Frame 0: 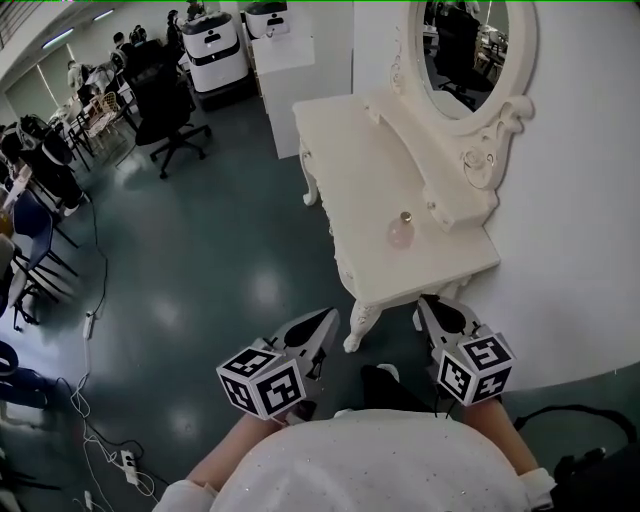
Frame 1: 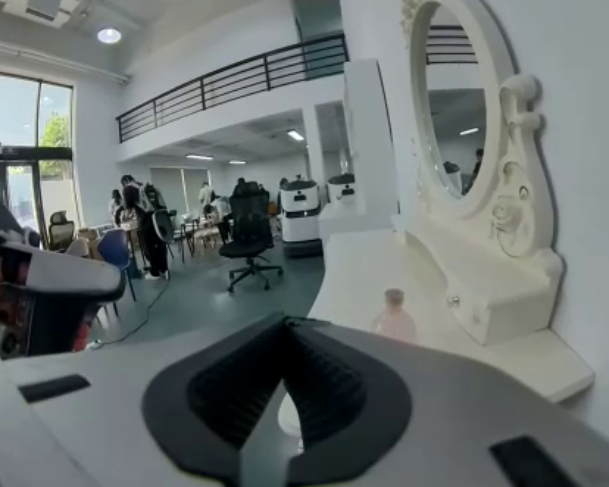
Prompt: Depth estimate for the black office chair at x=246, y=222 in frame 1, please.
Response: 8.3 feet

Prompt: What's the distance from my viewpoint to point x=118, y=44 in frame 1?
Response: 10.7 feet

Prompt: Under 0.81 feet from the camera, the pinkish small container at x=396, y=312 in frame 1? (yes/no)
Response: No

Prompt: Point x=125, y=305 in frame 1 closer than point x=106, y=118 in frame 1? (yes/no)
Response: Yes

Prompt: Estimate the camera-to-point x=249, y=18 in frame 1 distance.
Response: 9.9 feet

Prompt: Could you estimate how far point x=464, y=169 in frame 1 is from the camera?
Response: 1.8 feet

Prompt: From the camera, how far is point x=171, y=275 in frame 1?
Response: 9.4 feet

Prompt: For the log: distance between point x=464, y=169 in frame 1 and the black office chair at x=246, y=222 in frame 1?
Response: 7.5 feet

